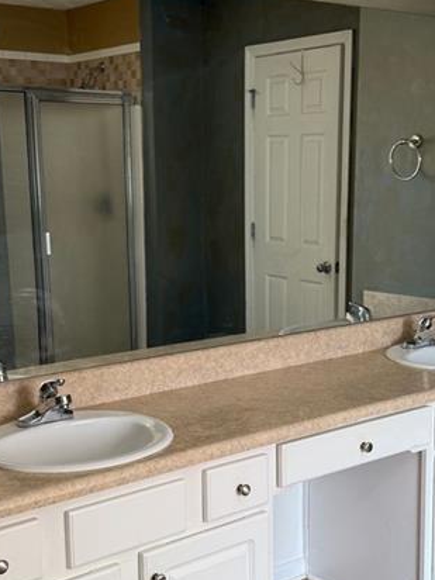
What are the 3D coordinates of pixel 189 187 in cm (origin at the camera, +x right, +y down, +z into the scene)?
(-8, -30, 273)

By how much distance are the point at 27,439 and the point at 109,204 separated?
0.72 m

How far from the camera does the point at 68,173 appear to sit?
250 centimetres

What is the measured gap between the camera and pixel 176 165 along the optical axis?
2.70 metres

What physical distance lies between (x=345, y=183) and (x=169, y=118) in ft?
2.36

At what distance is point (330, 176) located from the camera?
9.99 ft

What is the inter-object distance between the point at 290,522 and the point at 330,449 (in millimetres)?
793

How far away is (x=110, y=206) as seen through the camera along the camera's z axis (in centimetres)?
258

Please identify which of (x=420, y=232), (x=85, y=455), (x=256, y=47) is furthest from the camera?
(x=420, y=232)

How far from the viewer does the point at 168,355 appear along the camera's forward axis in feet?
8.77

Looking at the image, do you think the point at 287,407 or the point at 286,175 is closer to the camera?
the point at 287,407

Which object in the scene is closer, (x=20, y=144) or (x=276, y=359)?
(x=20, y=144)

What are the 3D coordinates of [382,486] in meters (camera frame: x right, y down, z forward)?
(0.52, 0.62, 2.84)

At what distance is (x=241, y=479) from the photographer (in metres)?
2.22

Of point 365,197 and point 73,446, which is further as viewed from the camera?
point 365,197

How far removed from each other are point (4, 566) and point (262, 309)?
1338 millimetres

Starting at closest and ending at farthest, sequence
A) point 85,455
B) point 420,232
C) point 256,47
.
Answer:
1. point 85,455
2. point 256,47
3. point 420,232

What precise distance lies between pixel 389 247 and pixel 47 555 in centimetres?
185

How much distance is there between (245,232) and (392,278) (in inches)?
28.8

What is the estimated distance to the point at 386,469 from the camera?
2808 mm

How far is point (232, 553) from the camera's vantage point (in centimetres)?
224

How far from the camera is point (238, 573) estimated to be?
2.25 metres

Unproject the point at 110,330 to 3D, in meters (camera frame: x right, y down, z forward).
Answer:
(-0.30, 0.12, 2.58)
